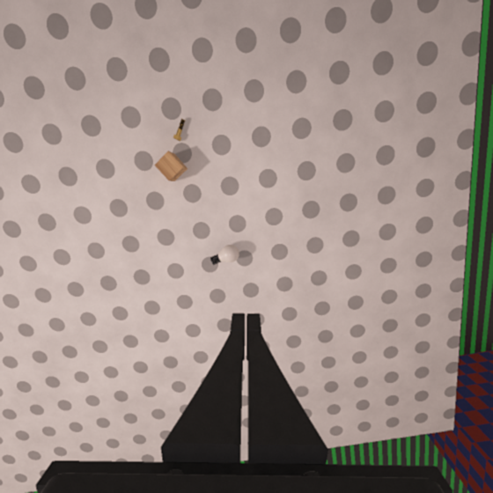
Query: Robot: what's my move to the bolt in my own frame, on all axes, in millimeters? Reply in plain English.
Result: Roughly 88 millimeters to the left, 148 millimeters up and 212 millimeters forward.
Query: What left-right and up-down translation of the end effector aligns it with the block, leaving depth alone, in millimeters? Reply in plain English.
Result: Approximately 98 millimeters to the left and 102 millimeters up.
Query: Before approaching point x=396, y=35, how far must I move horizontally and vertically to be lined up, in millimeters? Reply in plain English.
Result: Needs 184 millimeters to the right and 256 millimeters up to point at point x=396, y=35.
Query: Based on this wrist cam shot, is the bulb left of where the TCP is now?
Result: Yes
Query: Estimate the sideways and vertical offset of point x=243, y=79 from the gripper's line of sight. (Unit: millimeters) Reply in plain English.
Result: 5 millimeters to the left and 209 millimeters up.
